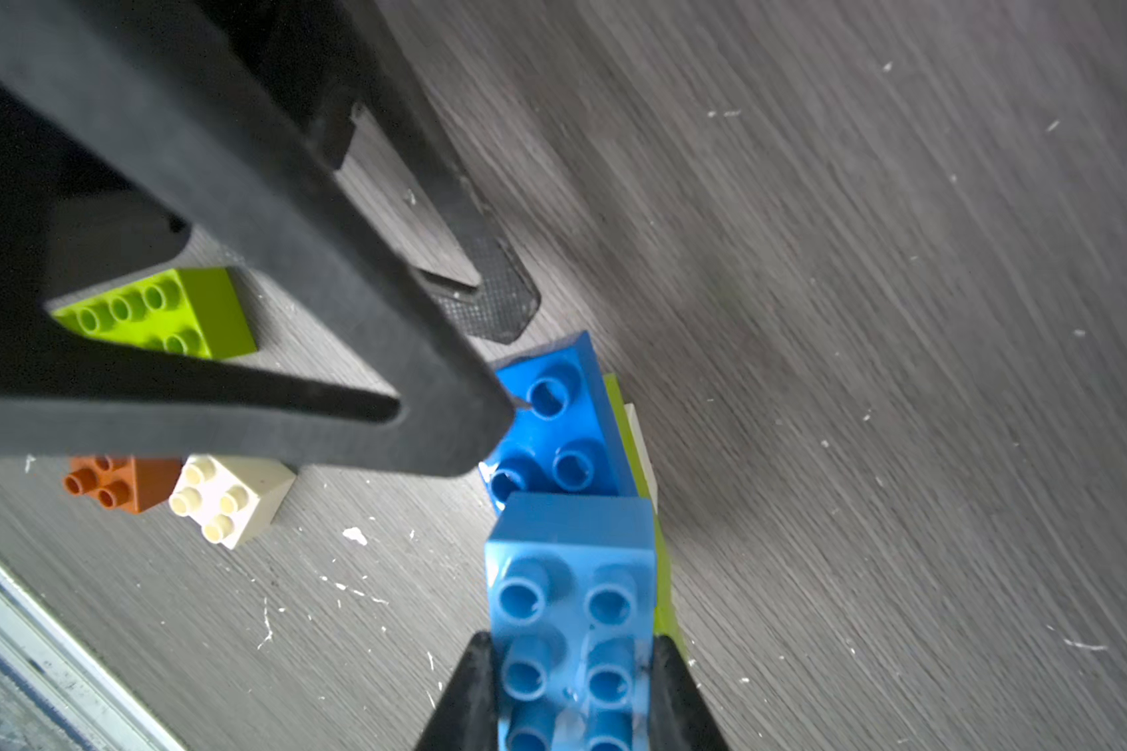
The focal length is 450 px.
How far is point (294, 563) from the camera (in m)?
0.20
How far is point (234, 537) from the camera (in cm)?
18.0
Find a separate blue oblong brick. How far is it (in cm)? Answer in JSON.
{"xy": [568, 547], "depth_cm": 7.9}
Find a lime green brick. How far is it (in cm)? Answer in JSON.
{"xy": [178, 311], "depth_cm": 15.6}
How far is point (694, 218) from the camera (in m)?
0.14
